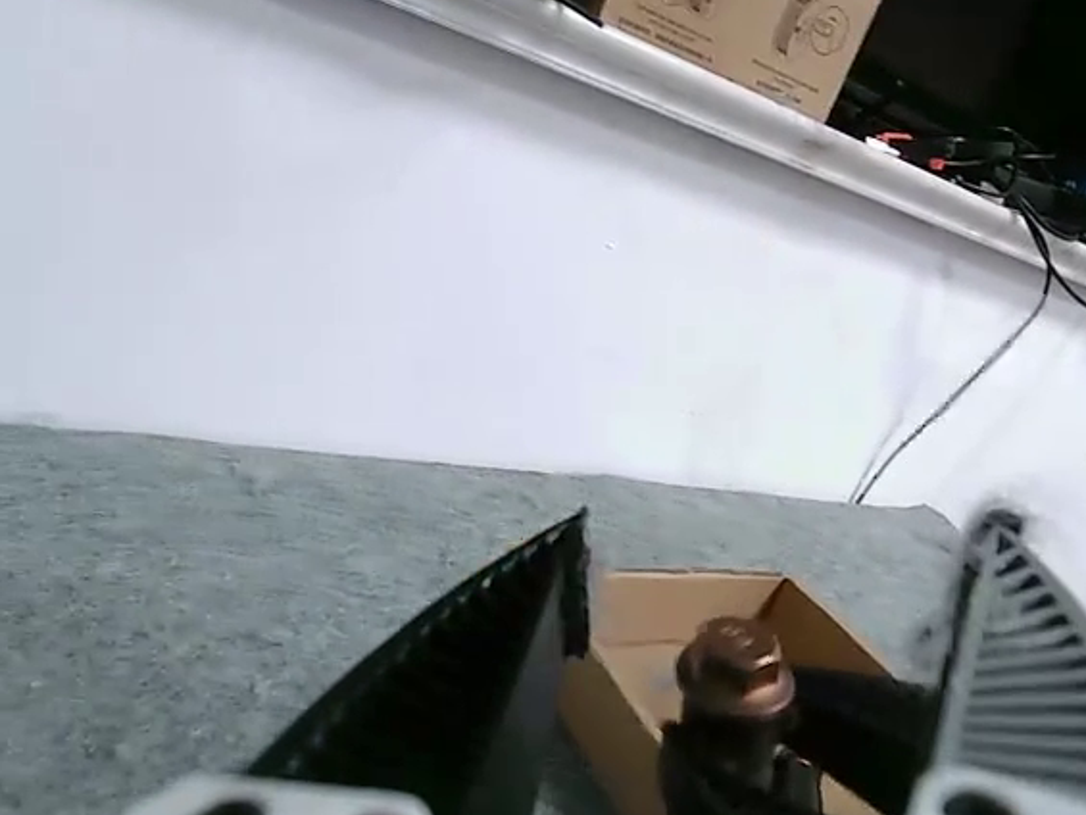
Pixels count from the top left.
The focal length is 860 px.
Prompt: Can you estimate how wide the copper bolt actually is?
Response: 0.7 inches

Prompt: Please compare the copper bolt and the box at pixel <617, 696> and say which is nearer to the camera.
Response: the copper bolt

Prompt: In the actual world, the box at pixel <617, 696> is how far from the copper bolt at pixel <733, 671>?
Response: 7.4 inches

